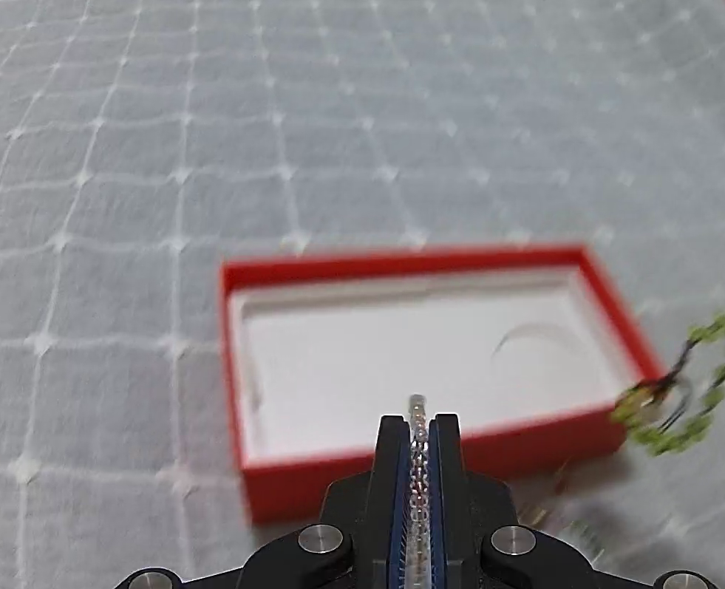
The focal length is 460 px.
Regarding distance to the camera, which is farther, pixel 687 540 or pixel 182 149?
pixel 182 149

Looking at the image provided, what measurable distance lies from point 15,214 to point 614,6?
744 mm

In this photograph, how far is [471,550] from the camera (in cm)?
7.2

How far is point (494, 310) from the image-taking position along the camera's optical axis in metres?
0.241

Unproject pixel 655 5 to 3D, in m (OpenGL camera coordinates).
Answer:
(0.386, 0.393, -0.572)

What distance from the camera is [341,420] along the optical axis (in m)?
0.197

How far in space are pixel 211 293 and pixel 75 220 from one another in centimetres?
10.7

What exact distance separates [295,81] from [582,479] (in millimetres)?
387

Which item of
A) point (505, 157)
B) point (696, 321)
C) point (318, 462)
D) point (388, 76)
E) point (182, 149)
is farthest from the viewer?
point (388, 76)

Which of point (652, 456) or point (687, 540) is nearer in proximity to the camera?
point (687, 540)

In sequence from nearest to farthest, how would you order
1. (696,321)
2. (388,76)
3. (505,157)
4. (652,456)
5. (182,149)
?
(652,456) → (696,321) → (182,149) → (505,157) → (388,76)

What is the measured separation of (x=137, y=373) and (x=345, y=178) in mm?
192

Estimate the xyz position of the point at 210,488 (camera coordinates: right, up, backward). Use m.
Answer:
(-0.063, -0.078, -0.204)

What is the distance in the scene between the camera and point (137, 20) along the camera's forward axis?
1.671 feet

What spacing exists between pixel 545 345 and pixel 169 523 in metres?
0.178

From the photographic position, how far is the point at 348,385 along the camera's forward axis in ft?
0.678

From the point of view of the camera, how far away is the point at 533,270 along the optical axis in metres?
0.254

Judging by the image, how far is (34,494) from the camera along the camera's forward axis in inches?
7.16

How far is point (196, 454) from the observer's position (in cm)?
21.3

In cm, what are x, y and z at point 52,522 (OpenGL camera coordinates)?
(-12.7, -9.1, -17.7)

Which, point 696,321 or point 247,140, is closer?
point 696,321

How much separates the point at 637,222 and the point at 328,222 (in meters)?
0.236

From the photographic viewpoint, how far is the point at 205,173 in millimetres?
337
